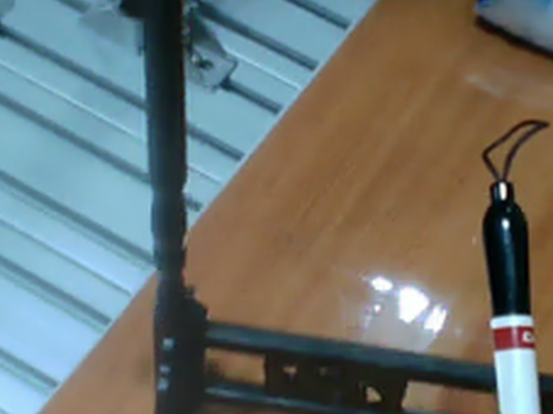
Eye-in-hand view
Checking: how far is the surface at 261,191 from my camera right now, in mm? 653mm.
For this image, determine the depth of the surface at 383,149. Measure in mm. 678mm.
How do the surface at 356,57 and the surface at 6,356 compare, which is closer to the camera? The surface at 6,356.
I'd like the distance from the camera to the surface at 105,205. Measure in mm. 641mm.
The surface at 6,356 from the surface at 45,410, distance, in mm? 39mm.
Note to self: check how much farther the surface at 483,74 is from the camera than the surface at 45,410. Measure in mm. 165mm.
